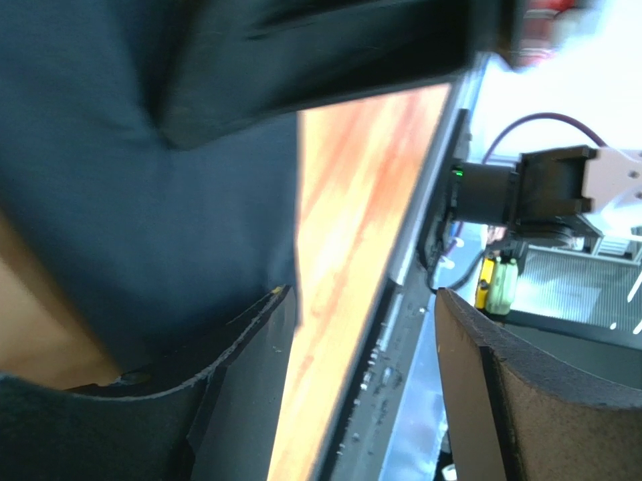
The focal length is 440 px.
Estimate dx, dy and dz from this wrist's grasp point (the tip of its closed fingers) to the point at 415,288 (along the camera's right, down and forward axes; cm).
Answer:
(7.3, 2.4, 24.7)

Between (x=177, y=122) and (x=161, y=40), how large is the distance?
21mm

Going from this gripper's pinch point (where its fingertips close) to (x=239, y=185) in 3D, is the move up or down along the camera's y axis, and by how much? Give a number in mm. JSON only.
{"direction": "up", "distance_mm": 39}

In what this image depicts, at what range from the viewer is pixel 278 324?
0.125 m

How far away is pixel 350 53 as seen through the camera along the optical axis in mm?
105

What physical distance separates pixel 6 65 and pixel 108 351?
0.222 feet

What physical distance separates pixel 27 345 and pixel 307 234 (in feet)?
0.405

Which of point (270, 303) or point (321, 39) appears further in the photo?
point (270, 303)

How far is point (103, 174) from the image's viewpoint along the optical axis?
0.351 ft

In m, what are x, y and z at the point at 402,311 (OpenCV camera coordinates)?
(0.071, 0.062, 0.372)

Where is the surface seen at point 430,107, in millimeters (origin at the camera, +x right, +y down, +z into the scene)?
(95, -115, 370)

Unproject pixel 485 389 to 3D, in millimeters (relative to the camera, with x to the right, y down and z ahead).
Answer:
(33, 30, 83)

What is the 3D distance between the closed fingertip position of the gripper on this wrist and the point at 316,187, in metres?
0.074

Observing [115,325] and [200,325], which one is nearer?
[115,325]

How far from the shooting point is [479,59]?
0.324ft

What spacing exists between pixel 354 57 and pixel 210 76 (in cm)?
3.4

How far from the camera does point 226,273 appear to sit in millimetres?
153

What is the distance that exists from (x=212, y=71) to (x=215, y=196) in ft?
0.165

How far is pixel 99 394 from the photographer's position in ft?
0.213

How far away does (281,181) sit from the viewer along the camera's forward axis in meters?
0.175

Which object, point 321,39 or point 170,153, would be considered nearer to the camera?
point 321,39

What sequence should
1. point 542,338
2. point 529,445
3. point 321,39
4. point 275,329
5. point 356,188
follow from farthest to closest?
point 542,338, point 356,188, point 275,329, point 321,39, point 529,445

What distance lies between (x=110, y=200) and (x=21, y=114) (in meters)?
0.026

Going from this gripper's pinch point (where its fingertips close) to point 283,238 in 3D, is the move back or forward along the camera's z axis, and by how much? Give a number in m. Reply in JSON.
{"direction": "forward", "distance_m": 0.035}

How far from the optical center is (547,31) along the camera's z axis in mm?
88

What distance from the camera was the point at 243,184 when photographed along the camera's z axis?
0.505 ft

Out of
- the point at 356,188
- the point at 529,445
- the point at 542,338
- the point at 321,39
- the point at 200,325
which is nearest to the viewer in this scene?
the point at 529,445
